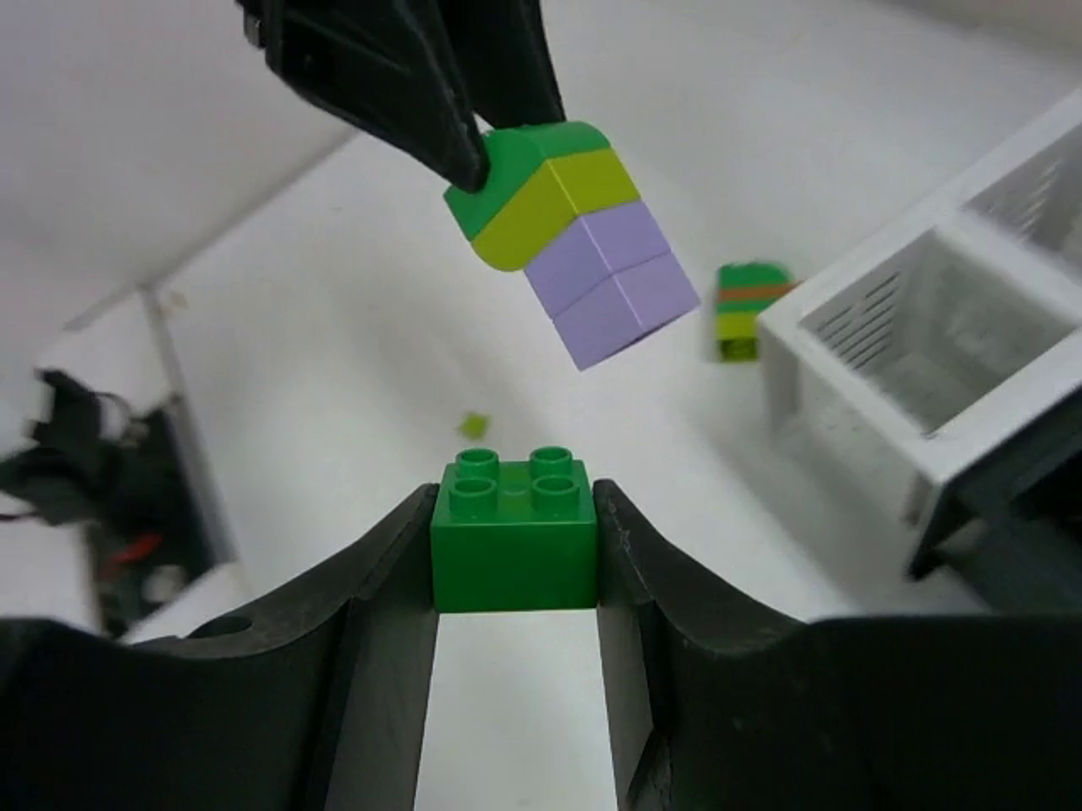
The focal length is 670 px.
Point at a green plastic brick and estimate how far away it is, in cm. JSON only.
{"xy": [513, 522], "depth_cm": 12.3}
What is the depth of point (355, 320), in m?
0.591
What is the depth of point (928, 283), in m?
0.320
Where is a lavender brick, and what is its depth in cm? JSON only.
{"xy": [611, 240], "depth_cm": 19.6}
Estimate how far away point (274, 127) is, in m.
0.688
